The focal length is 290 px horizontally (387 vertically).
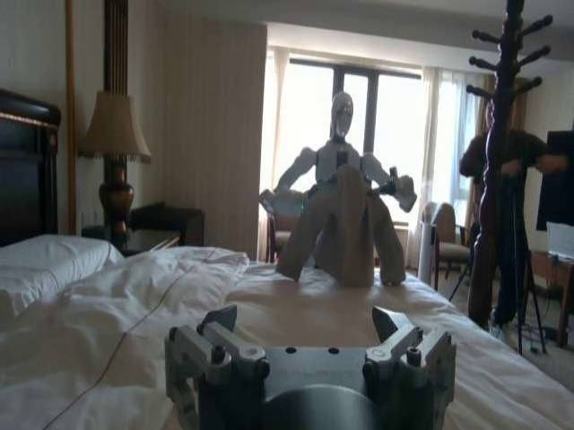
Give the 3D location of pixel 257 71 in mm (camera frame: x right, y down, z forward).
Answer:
(-404, -1289, 3433)

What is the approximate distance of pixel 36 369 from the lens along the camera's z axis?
633 mm

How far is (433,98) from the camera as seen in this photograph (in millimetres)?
4500

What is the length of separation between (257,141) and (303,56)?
5.388 feet

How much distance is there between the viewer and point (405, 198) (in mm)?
1739

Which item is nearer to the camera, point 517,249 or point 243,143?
point 517,249

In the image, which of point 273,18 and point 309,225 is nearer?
point 309,225

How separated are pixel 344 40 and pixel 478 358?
3266 millimetres

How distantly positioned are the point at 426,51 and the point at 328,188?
9.747 feet

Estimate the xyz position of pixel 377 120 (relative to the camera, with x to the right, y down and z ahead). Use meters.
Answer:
(1.372, -1.164, 4.691)

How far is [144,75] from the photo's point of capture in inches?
110.93

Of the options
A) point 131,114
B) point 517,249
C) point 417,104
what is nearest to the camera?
point 131,114

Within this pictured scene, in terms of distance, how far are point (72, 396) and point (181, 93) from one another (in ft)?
10.423

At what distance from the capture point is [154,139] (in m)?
3.092

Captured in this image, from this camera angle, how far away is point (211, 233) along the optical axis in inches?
133.14

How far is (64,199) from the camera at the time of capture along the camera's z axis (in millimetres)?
1763

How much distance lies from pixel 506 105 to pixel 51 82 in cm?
238.4

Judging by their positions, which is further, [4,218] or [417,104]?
[417,104]

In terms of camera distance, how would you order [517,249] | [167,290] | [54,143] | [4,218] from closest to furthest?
[167,290] → [4,218] → [54,143] → [517,249]

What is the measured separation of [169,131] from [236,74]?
911 millimetres

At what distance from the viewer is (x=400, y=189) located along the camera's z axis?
5.607 feet

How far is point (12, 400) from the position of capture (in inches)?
21.77

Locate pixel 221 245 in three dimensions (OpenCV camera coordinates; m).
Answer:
(-0.822, 0.250, 3.410)
